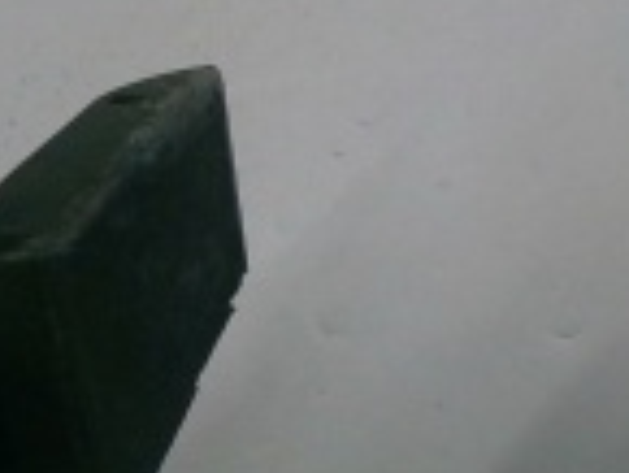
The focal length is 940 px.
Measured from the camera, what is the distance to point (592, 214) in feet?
0.47

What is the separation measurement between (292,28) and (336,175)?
38mm

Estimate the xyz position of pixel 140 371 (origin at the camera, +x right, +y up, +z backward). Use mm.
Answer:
(-14, -11, -87)

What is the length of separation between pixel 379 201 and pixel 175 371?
0.07 meters

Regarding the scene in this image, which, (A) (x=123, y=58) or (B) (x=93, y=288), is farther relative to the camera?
(A) (x=123, y=58)

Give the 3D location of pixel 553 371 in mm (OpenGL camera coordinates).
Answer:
(34, -20, -134)

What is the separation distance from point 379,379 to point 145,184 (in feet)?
0.21

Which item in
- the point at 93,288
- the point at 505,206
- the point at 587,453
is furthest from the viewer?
the point at 505,206

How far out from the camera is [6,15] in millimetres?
211

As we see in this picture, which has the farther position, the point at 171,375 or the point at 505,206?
the point at 505,206

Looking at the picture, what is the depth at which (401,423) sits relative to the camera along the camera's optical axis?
137 mm

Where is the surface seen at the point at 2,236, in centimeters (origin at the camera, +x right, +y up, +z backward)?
(-2.3, 0.0, -7.8)

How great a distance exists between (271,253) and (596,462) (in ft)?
0.21

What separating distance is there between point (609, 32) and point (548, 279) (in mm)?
51

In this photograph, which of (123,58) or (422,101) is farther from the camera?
(123,58)

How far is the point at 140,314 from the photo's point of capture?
8.6 cm

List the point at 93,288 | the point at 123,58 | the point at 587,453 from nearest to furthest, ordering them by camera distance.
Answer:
the point at 93,288 → the point at 587,453 → the point at 123,58

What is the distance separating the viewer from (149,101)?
0.10m

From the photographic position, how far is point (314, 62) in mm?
179

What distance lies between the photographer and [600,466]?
0.409 feet

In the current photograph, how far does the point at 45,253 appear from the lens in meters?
0.07

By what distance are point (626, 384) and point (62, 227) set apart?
84 millimetres

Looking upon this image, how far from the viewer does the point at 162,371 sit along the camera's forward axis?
9.1 centimetres
